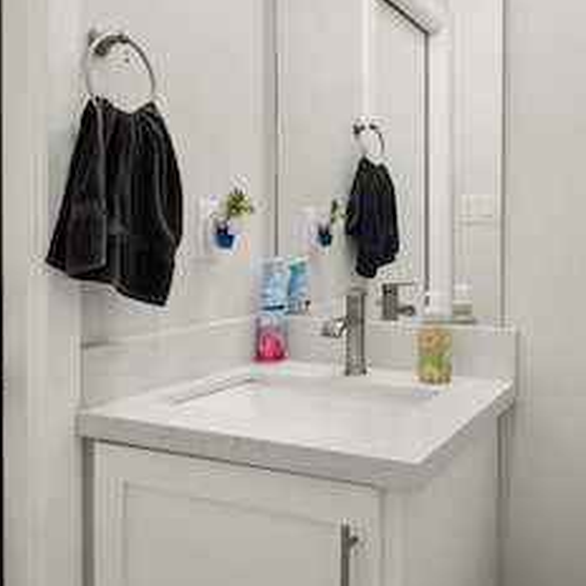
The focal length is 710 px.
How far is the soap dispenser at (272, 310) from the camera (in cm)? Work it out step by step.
Edge pixels: (275, 257), (270, 362)
True span ≈ 24.9 cm
Span in the image = √((275 - 270)² + (362 - 257)²) = 105 px
Distance = focal length · true span / span in the image = 710 · 24.9 / 105 = 168.4 cm
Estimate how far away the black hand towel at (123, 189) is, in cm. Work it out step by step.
Edge pixels: (152, 103), (106, 285)
True span ≈ 33.2 cm
Span in the image = √((152 - 106)² + (285 - 103)²) = 188 px
Distance = focal length · true span / span in the image = 710 · 33.2 / 188 = 125.4 cm
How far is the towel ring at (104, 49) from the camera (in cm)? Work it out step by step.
Edge pixels: (85, 65), (153, 65)
True span ≈ 12.2 cm
Span in the image = 153 - 85 = 68 px
Distance = focal length · true span / span in the image = 710 · 12.2 / 68 = 127.4 cm
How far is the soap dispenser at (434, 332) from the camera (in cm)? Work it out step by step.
Edge pixels: (433, 291), (433, 384)
True span ≈ 19.2 cm
Span in the image = 384 - 291 = 93 px
Distance = focal length · true span / span in the image = 710 · 19.2 / 93 = 146.6 cm
